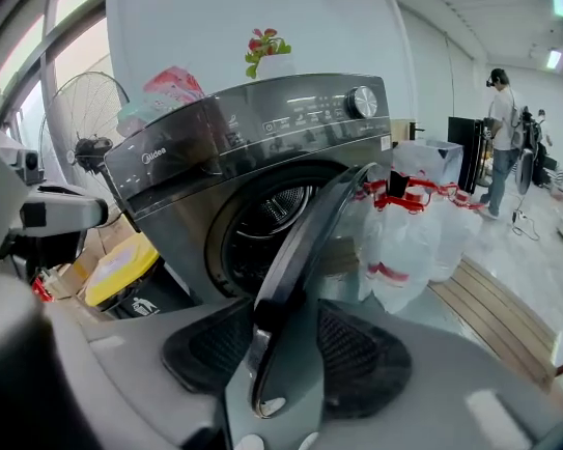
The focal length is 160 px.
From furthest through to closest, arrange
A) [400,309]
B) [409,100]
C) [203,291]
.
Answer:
[409,100]
[400,309]
[203,291]

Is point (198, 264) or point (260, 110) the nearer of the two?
point (260, 110)

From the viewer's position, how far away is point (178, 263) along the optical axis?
31.1 cm

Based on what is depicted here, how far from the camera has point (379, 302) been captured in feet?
1.898

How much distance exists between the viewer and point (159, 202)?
9.23 inches

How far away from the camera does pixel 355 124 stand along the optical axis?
0.257 metres

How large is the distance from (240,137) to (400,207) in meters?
0.470

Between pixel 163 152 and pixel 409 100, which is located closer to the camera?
pixel 163 152

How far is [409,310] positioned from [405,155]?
122.8 centimetres

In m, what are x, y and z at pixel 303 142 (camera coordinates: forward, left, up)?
(0.247, -0.036, 0.141)

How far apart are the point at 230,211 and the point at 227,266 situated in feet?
0.483

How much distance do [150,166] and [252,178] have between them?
171mm

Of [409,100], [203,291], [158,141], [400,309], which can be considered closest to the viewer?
[158,141]

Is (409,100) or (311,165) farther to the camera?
(409,100)

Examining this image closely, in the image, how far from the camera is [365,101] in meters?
0.225

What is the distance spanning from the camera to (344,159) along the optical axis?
288 mm

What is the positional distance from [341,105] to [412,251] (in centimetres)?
46.5

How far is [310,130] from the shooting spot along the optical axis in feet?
0.788

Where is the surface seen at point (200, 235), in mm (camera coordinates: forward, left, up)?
(289, 159, -21)

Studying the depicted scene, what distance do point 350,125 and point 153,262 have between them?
2.339 ft

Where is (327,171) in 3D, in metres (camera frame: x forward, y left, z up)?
(0.290, -0.089, 0.105)

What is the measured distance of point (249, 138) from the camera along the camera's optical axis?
224 millimetres

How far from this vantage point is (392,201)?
40.7cm
